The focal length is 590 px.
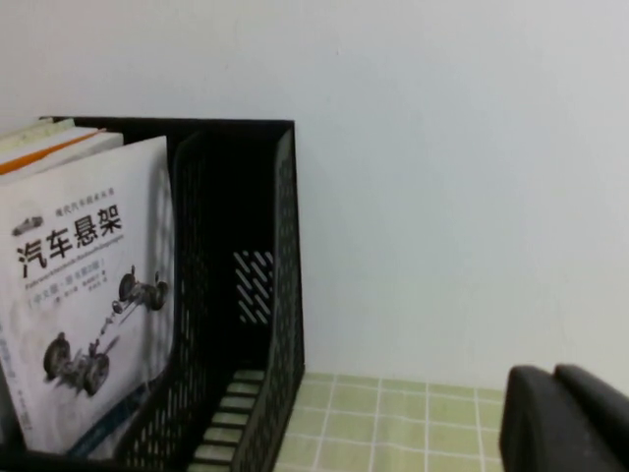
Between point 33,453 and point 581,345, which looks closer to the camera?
point 33,453

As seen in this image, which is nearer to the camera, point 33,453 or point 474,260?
point 33,453

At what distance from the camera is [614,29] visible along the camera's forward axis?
17.83 inches

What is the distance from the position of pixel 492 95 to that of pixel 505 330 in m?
0.22

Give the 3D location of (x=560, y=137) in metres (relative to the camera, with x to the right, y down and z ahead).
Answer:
(0.208, -0.087, 0.491)

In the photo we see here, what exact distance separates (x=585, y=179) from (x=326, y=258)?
9.25 inches

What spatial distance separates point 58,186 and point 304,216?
0.739 feet

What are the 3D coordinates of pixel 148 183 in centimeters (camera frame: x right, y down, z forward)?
(-13.1, -5.0, 49.3)

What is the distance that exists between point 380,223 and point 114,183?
0.774ft

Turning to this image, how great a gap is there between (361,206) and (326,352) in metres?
0.17

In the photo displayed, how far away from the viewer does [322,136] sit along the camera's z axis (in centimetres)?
52.5

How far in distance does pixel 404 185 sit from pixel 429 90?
8.4 cm

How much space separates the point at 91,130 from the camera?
0.54 metres

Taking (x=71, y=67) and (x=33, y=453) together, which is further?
(x=71, y=67)

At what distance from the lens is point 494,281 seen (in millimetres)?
552

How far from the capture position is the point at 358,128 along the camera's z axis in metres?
0.52

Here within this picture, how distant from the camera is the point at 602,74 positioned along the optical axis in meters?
0.47

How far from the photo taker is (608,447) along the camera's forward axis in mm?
84

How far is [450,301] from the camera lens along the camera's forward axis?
568mm

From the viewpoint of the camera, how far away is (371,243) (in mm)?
558

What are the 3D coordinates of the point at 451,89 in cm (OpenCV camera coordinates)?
(11.9, -12.6, 49.0)
